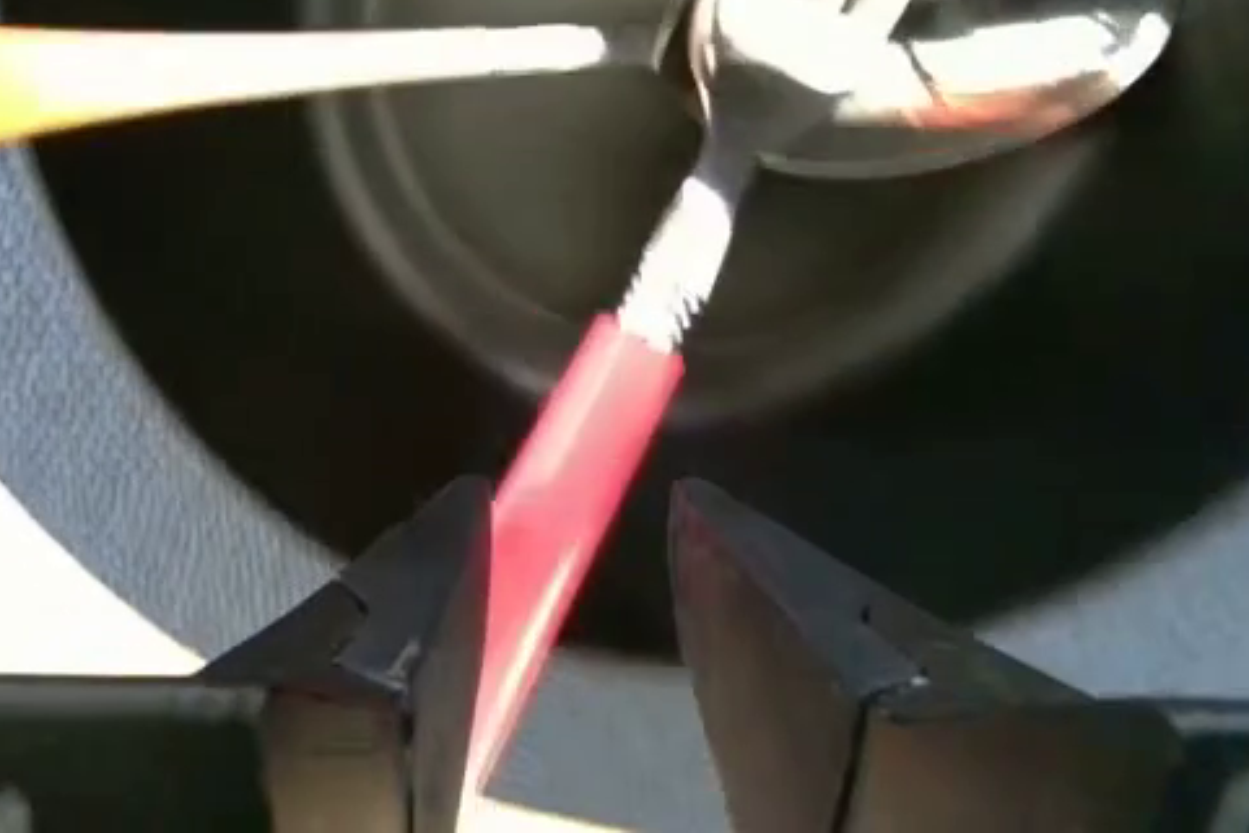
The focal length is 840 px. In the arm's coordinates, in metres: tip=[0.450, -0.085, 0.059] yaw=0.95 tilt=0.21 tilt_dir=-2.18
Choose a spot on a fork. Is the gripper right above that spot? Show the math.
Fork: pixel (564, 481)
Spot straight below the gripper: (581, 520)
Error right in the picture ~ -0.001 m
Error up in the picture ~ 0.009 m
Picture right, in the arm's axes = (cos(yaw), sin(yaw)) = (cos(0.95), sin(0.95)) = (0.582, 0.813)
Picture up, in the arm's axes = (-sin(yaw), cos(yaw)) = (-0.813, 0.582)
Move = error right * picture right + error up * picture up = -0.001 * (0.582, 0.813) + 0.009 * (-0.813, 0.582) = (-0.008, 0.004) m
Target = tip + move = (0.450, -0.085) + (-0.008, 0.004) = (0.442, -0.081) m
Length of the move = sqrt((-0.008)**2 + 0.004**2) = 0.009 m
Lined up (within 0.02 m)? 0.009 < 0.02, so yes
